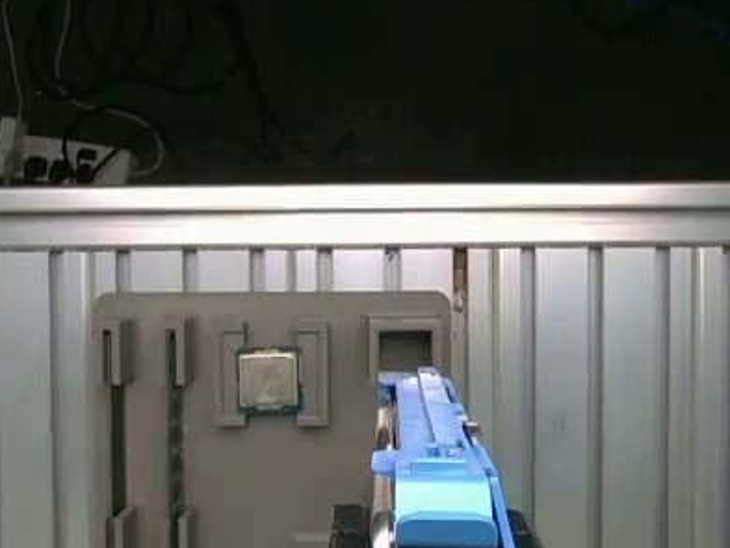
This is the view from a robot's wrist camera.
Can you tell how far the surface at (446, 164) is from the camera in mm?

About 1265 mm.

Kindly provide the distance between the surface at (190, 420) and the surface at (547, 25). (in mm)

About 1058 mm.

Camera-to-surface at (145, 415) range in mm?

About 427 mm.

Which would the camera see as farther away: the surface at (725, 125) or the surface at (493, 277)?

The surface at (725, 125).

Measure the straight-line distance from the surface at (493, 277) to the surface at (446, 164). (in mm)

About 855 mm.

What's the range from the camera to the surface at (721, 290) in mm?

About 432 mm.

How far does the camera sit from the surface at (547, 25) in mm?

About 1254 mm.

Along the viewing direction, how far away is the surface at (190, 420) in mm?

About 428 mm.

